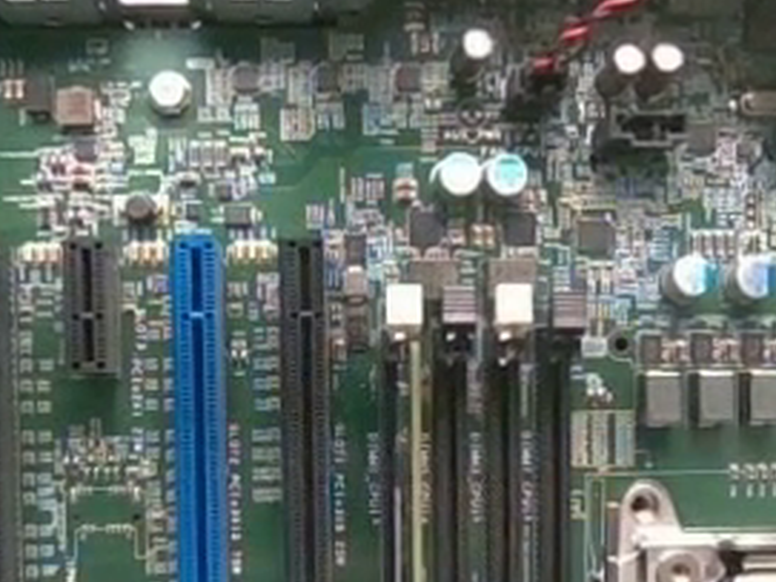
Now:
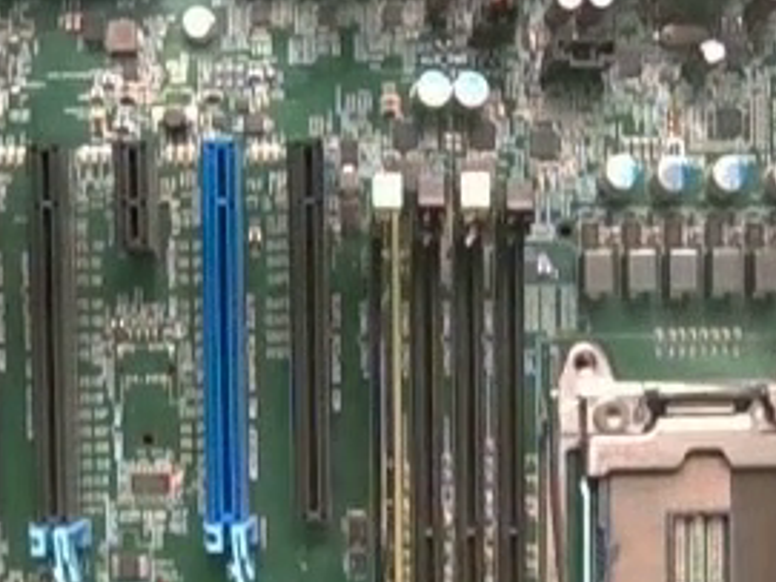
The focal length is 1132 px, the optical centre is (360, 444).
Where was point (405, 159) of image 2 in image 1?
[424, 257]
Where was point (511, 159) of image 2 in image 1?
[554, 256]
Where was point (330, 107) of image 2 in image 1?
[332, 194]
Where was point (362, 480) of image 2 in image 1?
out of view
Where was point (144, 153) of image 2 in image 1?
[102, 252]
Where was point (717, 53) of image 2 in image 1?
out of view
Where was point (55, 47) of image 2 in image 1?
out of view
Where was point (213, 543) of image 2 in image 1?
out of view
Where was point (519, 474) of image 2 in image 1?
out of view
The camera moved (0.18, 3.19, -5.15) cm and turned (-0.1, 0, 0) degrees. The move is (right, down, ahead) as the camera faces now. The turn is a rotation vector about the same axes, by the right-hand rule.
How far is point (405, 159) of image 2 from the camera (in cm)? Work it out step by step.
Match in image 1: (424, 257)
Lens distortion: small
Corrected for the turn = (424, 257) rotated by (0.1, 0, 0) degrees = (424, 255)
Shift in y = 255 − 159 = 96 px
Pixels from centre = 255 − 444 = -189 px
Depth = (focal length × move down − pixels from centre × move ahead) / shift = (1132 × 3.19 − (-189) × (-5.15)) / 96 = (3611.08 − 973.35) / 96 = 2637.73 / 96 = 27.5 cm
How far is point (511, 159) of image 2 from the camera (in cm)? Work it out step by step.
Match in image 1: (554, 256)
Lens distortion: small
Corrected for the turn = (554, 256) rotated by (0.1, 0, 0) degrees = (554, 254)
Shift in y = 254 − 159 = 95 px
Pixels from centre = 254 − 444 = -190 px
Depth = (focal length × move down − pixels from centre × move ahead) / shift = (1132 × 3.19 − (-190) × (-5.15)) / 95 = (3611.08 − 978.5) / 95 = 2632.58 / 95 = 27.7 cm
